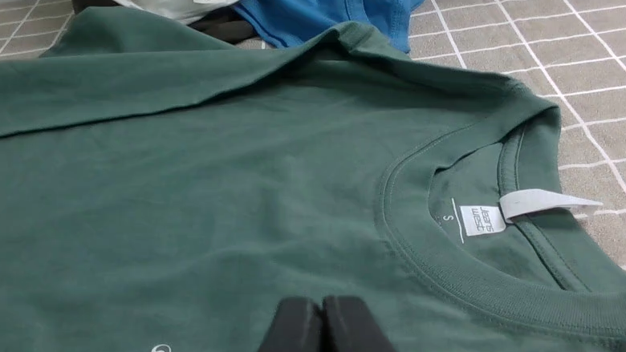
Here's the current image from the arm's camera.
### i need the depth for the spot at pixel column 294, row 236
Measure in centimeters. Number only.
37.8

### Need depth of the spot at pixel column 92, row 298 from the camera. Measure in centimeters. Number only.
36.5

### Out of the spot at pixel column 573, row 330 and the spot at pixel column 427, row 36, which is closer in?
spot at pixel column 573, row 330

### Checking: how far is the spot at pixel column 352, row 330 from my camera right now? Measure in centimeters. Number only.
10.1

### Camera-to-spot at pixel column 277, row 163 range? Measure in centimeters. Number only.
44.7

### From the camera, how far is the spot at pixel column 600, row 177? Measure in centimeters. Number only.
39.6

